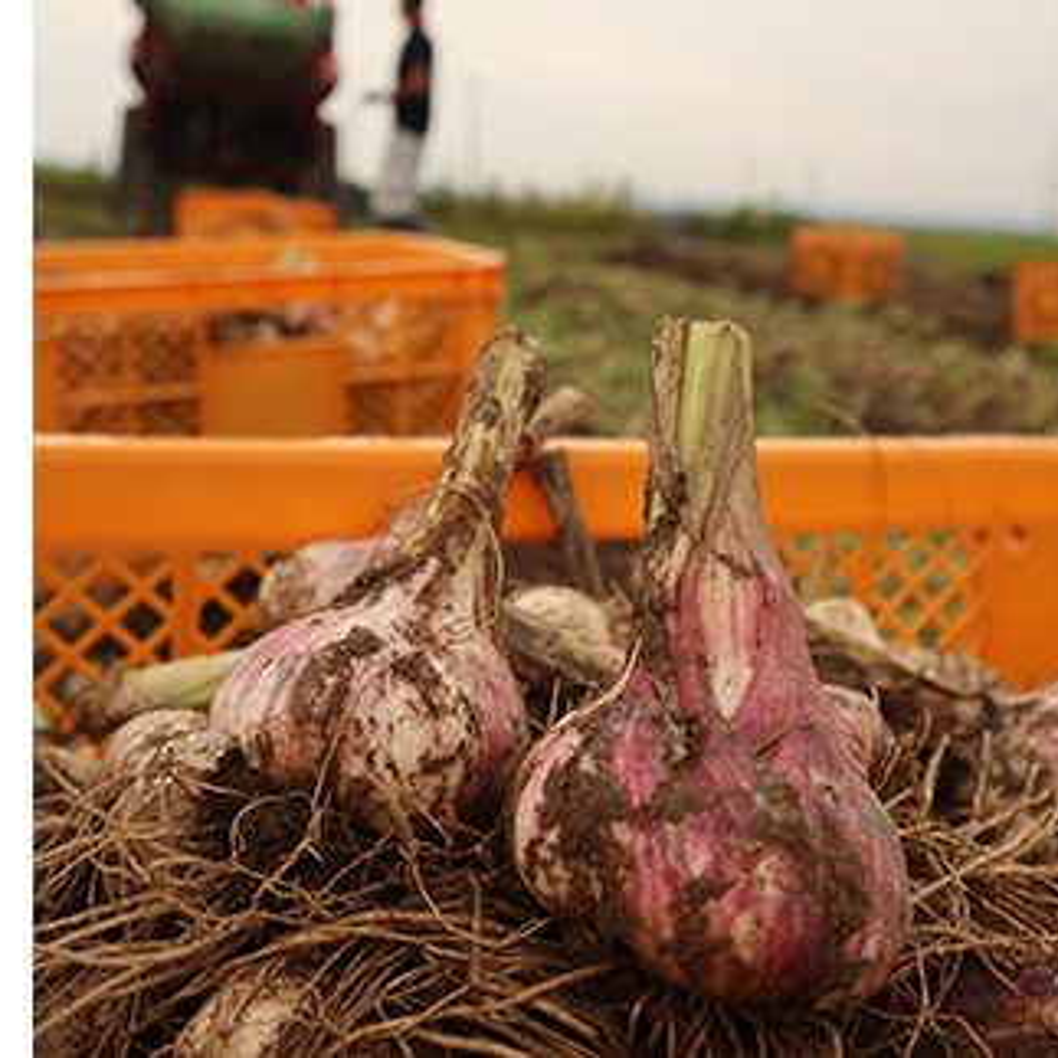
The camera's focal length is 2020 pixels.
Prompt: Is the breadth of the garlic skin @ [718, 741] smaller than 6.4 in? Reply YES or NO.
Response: YES

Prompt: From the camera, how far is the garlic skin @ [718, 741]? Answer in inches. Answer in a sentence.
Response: The garlic skin @ [718, 741] is at a depth of 15.1 in.

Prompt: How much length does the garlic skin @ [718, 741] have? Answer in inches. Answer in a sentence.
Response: The physical length of the garlic skin @ [718, 741] comes to roughly 5.1 in.

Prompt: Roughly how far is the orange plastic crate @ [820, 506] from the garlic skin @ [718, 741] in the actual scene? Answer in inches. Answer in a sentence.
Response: Between the orange plastic crate @ [820, 506] and the garlic skin @ [718, 741], the distance is 7.8 in.

